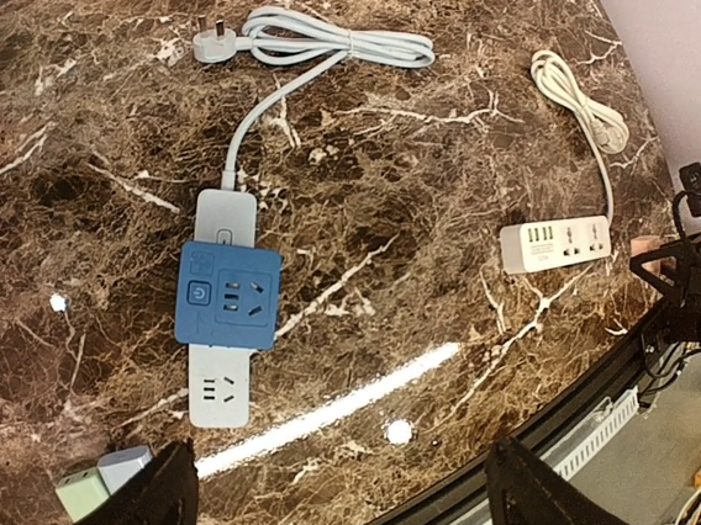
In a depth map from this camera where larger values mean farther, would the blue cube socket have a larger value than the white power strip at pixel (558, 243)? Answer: No.
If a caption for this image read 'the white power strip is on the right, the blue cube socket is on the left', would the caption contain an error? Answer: No.
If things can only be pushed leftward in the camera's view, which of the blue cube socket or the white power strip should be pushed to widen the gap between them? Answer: The blue cube socket.
